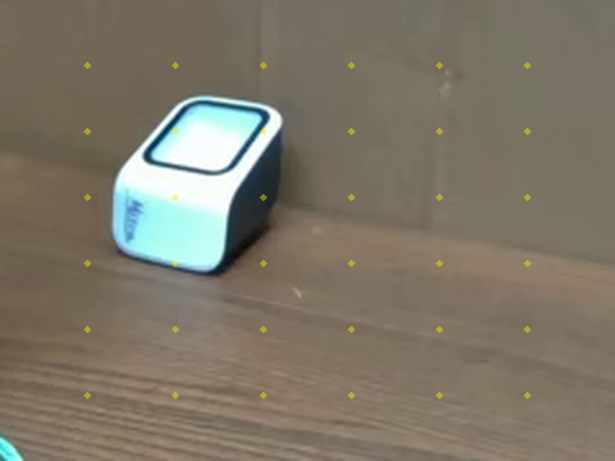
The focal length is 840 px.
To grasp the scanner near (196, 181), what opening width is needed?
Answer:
0.11 m
